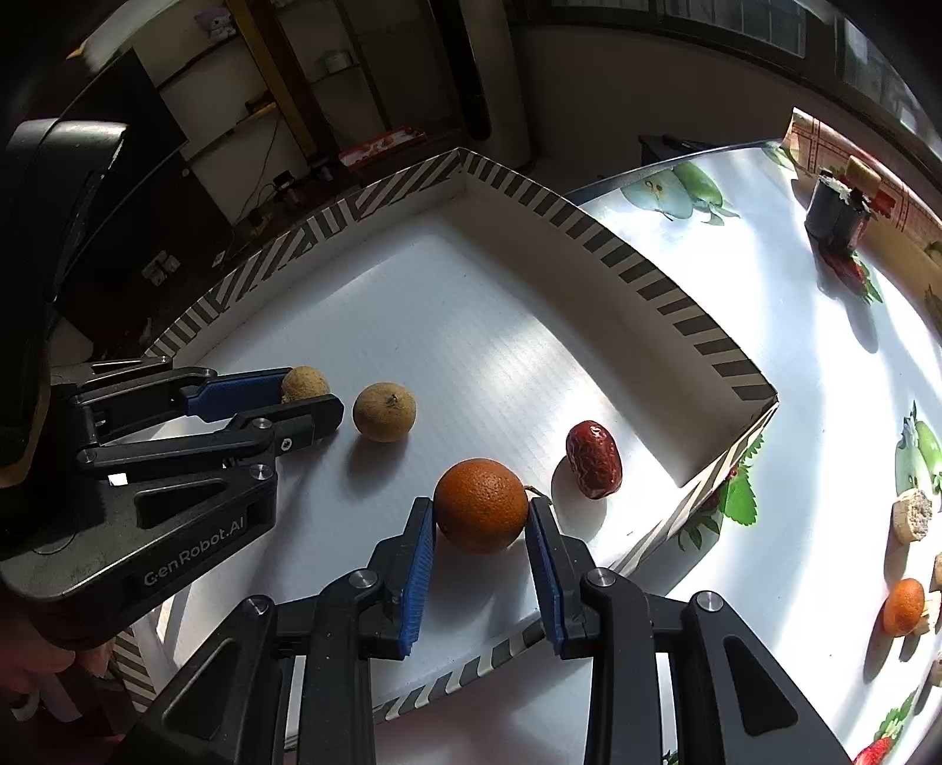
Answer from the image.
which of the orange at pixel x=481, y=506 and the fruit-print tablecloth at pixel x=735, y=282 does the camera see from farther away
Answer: The fruit-print tablecloth is more distant.
